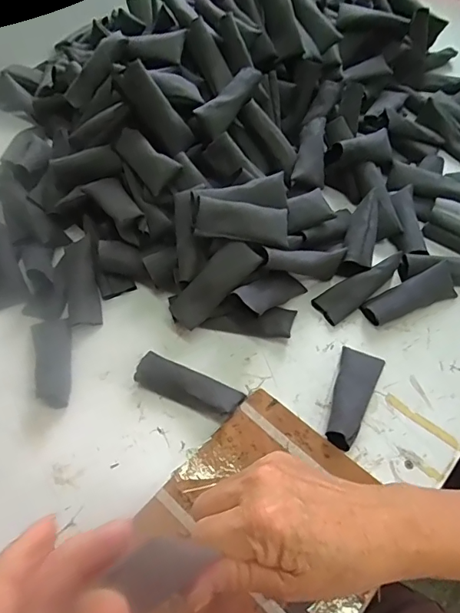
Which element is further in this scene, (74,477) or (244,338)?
(244,338)

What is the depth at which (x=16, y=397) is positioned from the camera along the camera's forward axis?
18.05 inches

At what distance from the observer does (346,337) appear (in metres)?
0.491

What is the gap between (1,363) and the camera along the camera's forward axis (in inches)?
19.02

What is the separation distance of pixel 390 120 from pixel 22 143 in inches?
19.88

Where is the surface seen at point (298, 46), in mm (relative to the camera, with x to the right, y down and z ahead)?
(93, -350, 630)

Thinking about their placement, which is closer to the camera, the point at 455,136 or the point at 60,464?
the point at 60,464

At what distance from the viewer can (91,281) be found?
1.708ft

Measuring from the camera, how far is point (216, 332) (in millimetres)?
501

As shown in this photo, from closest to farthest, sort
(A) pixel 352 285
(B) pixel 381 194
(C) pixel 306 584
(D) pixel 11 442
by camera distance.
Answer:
(C) pixel 306 584 < (D) pixel 11 442 < (A) pixel 352 285 < (B) pixel 381 194

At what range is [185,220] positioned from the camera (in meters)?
0.483

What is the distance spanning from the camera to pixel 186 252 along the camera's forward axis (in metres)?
0.481

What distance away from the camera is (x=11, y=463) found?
1.393 ft

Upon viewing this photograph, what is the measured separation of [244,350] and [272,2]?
47.1 centimetres

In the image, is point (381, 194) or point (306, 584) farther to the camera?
point (381, 194)

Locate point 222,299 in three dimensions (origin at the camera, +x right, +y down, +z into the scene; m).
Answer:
(-0.008, -0.007, 0.476)

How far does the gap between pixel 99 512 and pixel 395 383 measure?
0.306 meters

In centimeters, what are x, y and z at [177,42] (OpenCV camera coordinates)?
(-6.3, -32.2, 57.3)

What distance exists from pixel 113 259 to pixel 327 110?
376 mm

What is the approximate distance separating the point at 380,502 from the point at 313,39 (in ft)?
2.093

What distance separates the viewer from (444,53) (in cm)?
79.8

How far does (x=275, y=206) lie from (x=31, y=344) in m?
0.301

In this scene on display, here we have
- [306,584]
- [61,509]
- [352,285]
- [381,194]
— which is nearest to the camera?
[306,584]
